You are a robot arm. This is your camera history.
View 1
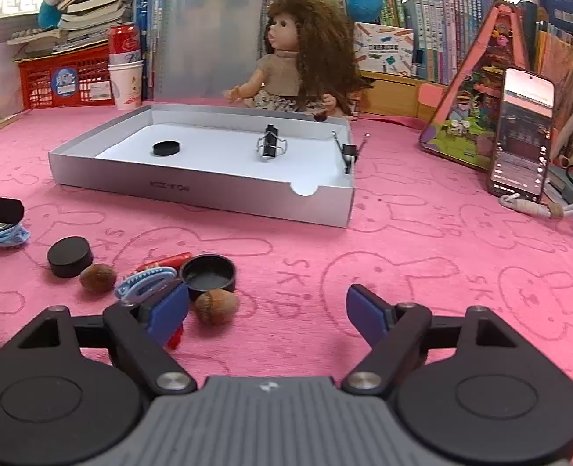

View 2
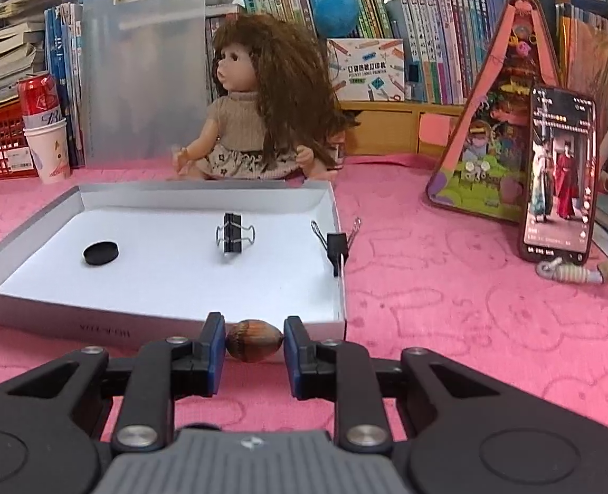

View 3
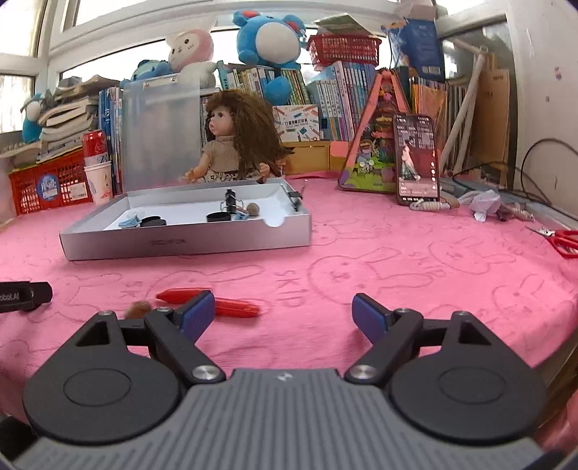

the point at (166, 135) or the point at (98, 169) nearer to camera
the point at (98, 169)
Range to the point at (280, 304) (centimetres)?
around 19.3 cm
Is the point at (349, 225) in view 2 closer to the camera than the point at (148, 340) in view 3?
nope
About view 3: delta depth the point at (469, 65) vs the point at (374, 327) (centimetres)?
around 48.1 cm
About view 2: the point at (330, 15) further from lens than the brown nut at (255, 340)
yep
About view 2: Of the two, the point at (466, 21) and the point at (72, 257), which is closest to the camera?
the point at (72, 257)
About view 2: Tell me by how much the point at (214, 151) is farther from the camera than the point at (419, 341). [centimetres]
around 27.4 cm
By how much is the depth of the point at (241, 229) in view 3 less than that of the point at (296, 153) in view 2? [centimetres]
23.4 cm
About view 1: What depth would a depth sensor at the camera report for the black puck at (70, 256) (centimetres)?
around 18.5 cm
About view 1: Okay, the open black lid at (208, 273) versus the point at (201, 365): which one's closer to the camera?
the point at (201, 365)
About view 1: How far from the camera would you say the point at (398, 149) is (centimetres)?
around 44.7 cm
